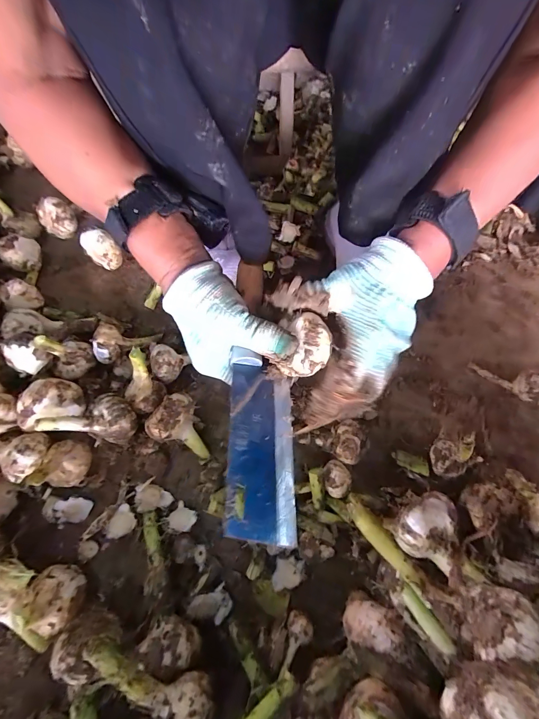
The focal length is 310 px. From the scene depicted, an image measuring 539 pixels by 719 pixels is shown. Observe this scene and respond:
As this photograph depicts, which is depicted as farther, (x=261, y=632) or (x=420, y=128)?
(x=261, y=632)

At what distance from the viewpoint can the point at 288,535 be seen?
0.212 m

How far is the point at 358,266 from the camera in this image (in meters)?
0.238

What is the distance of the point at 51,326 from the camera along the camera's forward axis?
40.7 cm

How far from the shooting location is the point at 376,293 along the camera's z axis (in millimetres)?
233

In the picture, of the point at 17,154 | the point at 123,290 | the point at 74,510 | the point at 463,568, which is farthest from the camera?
the point at 17,154

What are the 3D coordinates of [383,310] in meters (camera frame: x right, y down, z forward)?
(0.085, -0.037, 0.233)

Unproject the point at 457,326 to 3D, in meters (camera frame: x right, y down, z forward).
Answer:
(0.267, -0.047, 0.442)

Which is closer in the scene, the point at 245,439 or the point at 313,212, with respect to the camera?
the point at 245,439

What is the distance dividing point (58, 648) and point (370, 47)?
0.501 m

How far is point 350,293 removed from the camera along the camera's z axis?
0.238 m

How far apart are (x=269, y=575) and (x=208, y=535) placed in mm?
76

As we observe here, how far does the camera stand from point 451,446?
1.151 ft

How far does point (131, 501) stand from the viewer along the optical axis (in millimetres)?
348

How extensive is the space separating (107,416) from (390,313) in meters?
0.306

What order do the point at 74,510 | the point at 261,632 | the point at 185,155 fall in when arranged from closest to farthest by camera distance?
1. the point at 185,155
2. the point at 261,632
3. the point at 74,510

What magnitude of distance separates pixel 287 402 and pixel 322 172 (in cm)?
40.3

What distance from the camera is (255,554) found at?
32.6 centimetres

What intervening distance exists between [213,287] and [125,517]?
0.273m

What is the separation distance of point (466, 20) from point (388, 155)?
0.070 m

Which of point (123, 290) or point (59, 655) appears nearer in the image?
point (59, 655)

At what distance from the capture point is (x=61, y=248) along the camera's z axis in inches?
19.54

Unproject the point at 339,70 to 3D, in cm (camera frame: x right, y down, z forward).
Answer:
(5.1, -20.8, 22.4)
